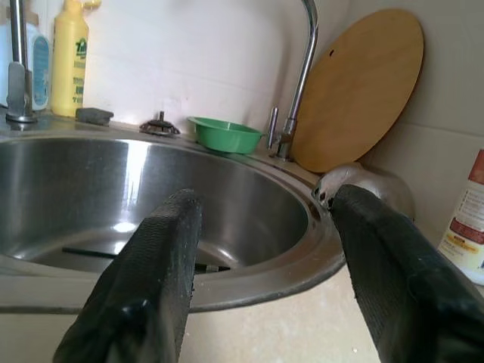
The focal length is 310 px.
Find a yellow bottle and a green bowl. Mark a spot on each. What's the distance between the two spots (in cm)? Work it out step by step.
Yellow bottle: at (71, 28), depth ~ 48.7 cm
Green bowl: at (217, 135), depth ~ 51.6 cm
Gap across the image ~ 28.5 cm
Depth gap = 51.6 - 48.7 = 2.9 cm
Straight-line distance = sqrt(gap across the image**2 + depth gap**2) = sqrt(28.5**2 + 2.9**2) = 28.6 cm
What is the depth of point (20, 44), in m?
0.419
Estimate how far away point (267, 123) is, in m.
0.655
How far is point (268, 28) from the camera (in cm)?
59.7
